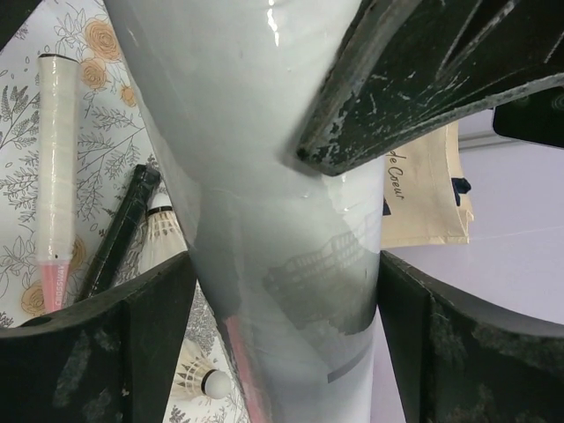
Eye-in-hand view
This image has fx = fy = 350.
What's the fingertip-to-target distance if the target is the shuttlecock seen at 196,376, in centimeters? Round it. roughly 27 cm
